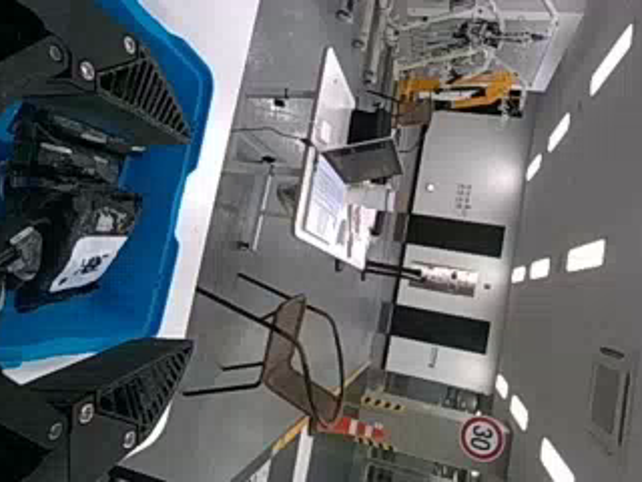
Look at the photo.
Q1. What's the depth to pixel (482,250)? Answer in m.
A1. 8.66

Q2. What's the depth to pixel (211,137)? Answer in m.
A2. 0.67

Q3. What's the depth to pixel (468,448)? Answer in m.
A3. 4.45

